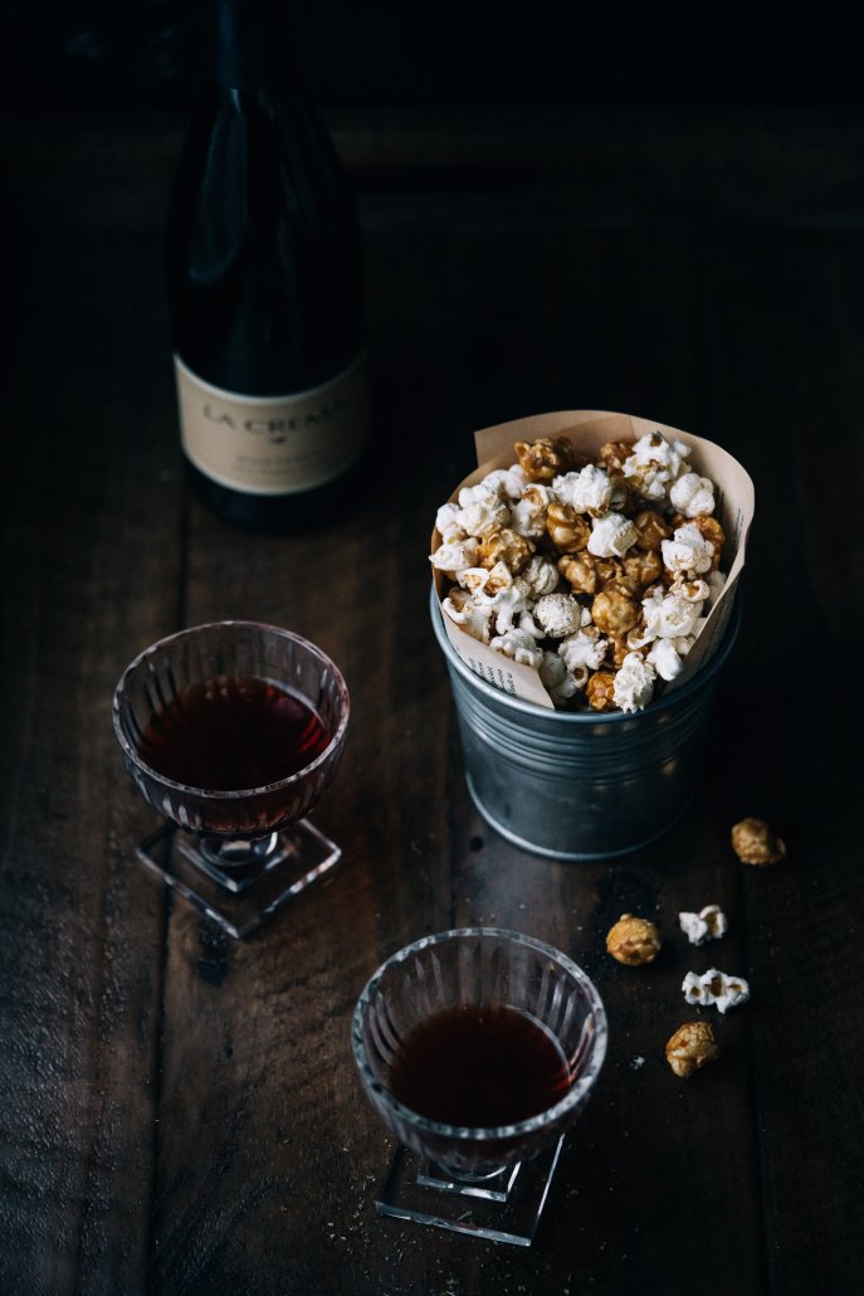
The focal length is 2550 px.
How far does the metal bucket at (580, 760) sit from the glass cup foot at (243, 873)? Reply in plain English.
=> The glass cup foot at (243, 873) and the metal bucket at (580, 760) sit about 14.9cm from each other.
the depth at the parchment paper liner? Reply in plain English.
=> The camera is separated from the parchment paper liner by 95.4cm.
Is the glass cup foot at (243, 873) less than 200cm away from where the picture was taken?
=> yep
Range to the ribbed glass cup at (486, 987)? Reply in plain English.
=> The distance from the camera to the ribbed glass cup at (486, 987) is 91.5cm.
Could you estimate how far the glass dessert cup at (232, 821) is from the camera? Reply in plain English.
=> From the lens, the glass dessert cup at (232, 821) is about 93.7cm away.
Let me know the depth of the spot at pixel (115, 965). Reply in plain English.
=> The spot at pixel (115, 965) sits 95.8cm from the camera.
